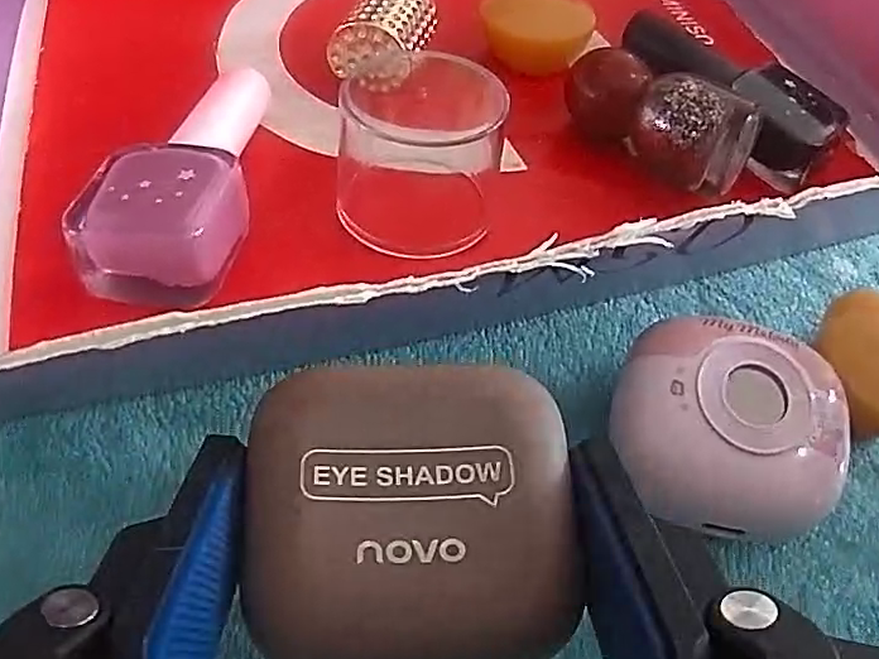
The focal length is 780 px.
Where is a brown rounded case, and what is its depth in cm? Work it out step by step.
Location: (413, 544)
Endpoints: (247, 525), (573, 521)
Size in the image = √((573 - 247)² + (525 - 521)²) = 326 px
Physical size ≈ 4.5 cm
Depth = focal length · physical size / size in the image = 780 · 4.5 / 326 = 10.8 cm
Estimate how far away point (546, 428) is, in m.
0.110
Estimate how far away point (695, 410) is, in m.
0.133
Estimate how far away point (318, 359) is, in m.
0.159
